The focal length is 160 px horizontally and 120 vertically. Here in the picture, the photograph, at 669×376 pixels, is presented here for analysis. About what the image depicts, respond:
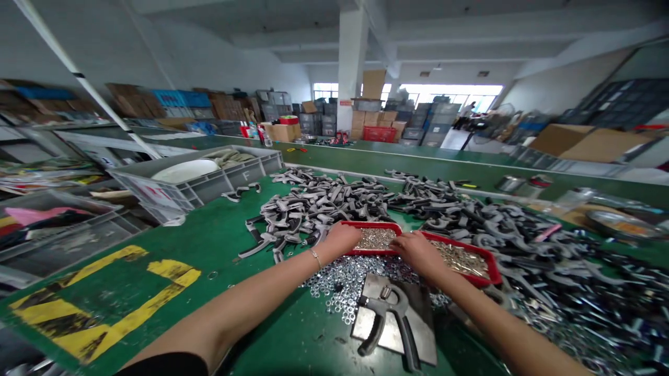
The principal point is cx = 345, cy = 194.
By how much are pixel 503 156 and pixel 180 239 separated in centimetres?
271.8

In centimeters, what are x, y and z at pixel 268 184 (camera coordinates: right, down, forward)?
(-40.5, -7.0, 86.2)

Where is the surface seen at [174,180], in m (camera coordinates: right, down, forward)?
(-0.862, -0.092, 0.821)

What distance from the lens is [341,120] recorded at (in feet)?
13.845

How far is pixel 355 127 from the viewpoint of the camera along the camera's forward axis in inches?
156.26

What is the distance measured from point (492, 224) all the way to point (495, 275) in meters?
0.186

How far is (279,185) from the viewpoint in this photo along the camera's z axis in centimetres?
85.6

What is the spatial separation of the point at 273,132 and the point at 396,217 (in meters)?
1.747

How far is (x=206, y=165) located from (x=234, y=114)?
7.319 metres

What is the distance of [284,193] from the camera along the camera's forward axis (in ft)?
2.581

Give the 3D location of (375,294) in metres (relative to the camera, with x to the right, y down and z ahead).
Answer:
(0.069, 0.304, 0.370)

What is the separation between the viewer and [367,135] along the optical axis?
3725 mm

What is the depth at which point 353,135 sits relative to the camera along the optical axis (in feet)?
14.094

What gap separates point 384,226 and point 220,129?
2623 mm

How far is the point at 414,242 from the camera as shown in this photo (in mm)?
342

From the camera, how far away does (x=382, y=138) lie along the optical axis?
3.672 meters

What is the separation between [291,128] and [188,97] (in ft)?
5.576

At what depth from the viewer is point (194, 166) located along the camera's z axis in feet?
2.711
